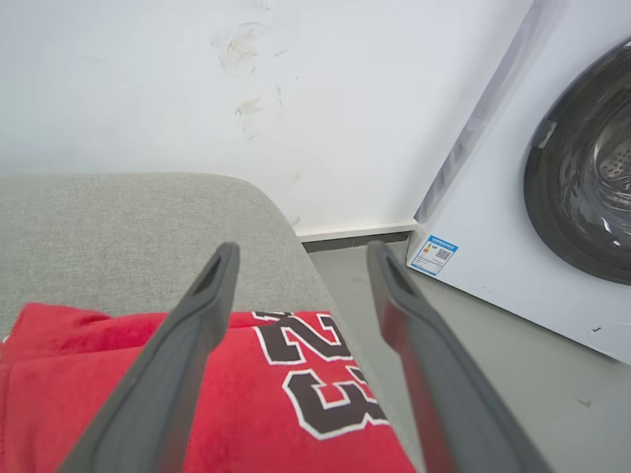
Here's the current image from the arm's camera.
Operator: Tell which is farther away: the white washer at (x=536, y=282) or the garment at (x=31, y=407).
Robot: The white washer.
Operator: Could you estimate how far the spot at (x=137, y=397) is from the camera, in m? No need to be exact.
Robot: 0.06 meters.
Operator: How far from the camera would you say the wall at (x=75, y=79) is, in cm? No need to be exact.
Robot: 40 centimeters.
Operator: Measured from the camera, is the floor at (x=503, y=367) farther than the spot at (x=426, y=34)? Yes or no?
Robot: Yes.
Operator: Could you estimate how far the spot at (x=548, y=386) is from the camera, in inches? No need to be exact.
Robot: 27 inches.
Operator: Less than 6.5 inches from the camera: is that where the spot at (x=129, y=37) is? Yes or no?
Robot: No.
